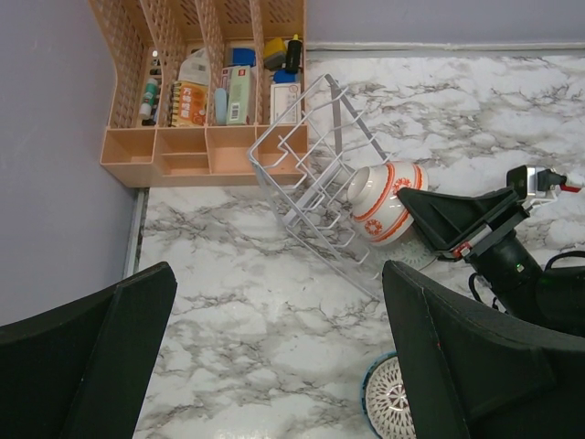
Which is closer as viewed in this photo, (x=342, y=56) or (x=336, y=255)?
(x=336, y=255)

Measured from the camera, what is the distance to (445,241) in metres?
0.387

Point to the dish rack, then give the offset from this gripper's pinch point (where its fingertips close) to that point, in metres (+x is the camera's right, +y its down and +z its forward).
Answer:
(311, 165), offset (0.035, -0.124, 0.492)

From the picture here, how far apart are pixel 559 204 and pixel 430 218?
14.57 inches

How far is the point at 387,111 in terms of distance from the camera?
2.208 feet

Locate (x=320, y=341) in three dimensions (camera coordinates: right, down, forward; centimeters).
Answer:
(3.7, 17.8, 54.4)

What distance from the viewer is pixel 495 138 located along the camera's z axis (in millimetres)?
649

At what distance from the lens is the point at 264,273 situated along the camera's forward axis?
579mm

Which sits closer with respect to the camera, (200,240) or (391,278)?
(391,278)

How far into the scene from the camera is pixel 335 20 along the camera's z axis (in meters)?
0.678

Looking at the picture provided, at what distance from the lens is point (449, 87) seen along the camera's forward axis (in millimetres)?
687

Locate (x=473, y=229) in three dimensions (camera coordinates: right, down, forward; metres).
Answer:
(0.188, 0.005, 0.378)

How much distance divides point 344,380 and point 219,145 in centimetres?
42.5

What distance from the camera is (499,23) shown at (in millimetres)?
679

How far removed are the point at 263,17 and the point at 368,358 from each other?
62.6cm

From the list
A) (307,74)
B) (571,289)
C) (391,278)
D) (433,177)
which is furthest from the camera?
(307,74)

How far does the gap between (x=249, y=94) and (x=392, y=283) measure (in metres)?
0.537

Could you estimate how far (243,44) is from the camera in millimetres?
707
